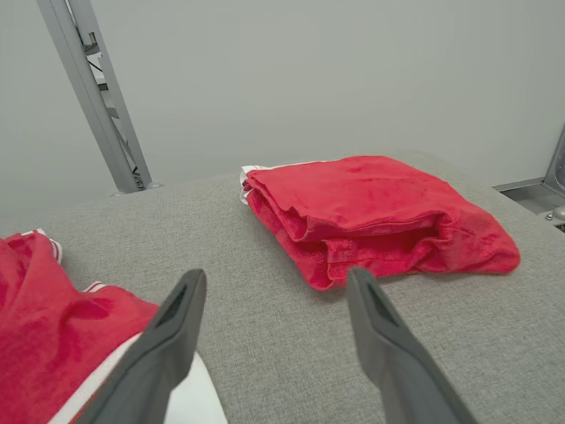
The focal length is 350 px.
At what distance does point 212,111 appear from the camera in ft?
2.079

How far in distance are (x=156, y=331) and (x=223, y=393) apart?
0.115 metres

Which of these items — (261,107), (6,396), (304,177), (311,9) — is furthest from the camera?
(261,107)

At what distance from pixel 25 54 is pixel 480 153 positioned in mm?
920

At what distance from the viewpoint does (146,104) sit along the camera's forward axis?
600mm

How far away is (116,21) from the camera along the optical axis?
1.722 feet

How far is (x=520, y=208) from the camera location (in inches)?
12.62

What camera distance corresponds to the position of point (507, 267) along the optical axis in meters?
0.244

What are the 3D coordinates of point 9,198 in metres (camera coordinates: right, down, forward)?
(-0.494, -0.025, 0.610)

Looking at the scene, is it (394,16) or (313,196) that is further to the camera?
(394,16)

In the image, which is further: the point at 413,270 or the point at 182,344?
the point at 413,270

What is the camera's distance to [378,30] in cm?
62.4

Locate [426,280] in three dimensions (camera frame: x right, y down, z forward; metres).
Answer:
(0.097, 0.046, 0.236)

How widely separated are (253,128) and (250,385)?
0.553 m

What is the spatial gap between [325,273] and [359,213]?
0.149ft

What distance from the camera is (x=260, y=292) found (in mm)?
227

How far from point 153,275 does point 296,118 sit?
19.65 inches

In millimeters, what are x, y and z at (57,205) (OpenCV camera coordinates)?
(-422, -11, 640)

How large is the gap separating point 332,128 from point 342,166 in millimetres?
415

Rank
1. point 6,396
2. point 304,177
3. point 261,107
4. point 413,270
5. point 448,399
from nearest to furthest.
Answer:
1. point 448,399
2. point 6,396
3. point 413,270
4. point 304,177
5. point 261,107

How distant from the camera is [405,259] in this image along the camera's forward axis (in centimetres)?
23.3

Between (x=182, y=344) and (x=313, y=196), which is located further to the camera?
(x=313, y=196)

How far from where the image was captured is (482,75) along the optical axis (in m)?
0.719
